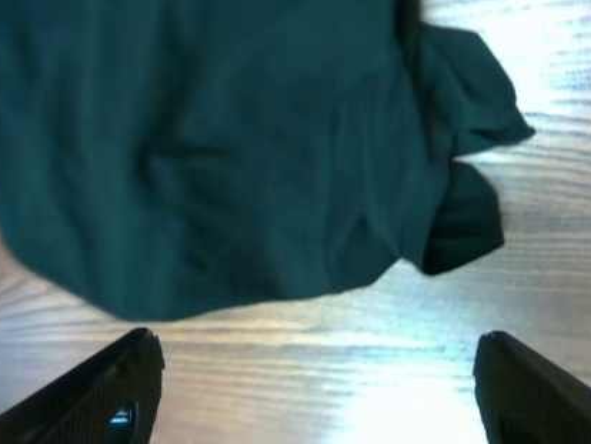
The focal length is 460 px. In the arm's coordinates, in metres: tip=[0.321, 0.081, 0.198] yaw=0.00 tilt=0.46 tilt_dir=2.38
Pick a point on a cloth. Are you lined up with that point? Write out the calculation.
Cloth: pixel (221, 107)
Spot straight below the gripper: (420, 220)
Gap right in the picture: about -0.140 m
Gap up in the picture: about 0.061 m
Picture right, in the arm's axes = (cos(yaw), sin(yaw)) = (cos(0.00), sin(0.00)) = (1.000, 0.000)
Picture up, in the arm's axes = (-sin(yaw), cos(yaw)) = (0.000, 1.000)
Move = gap right * picture right + gap up * picture up = -0.140 * (1.000, 0.000) + 0.061 * (0.000, 1.000) = (-0.140, 0.061) m
Target = tip + move = (0.321, 0.081) + (-0.140, 0.061) = (0.181, 0.142) m
Distance to move = sqrt((-0.140)^2 + 0.061^2) = 0.153 m
Lined up (within 0.02 m)? 0.153 >= 0.02, so no
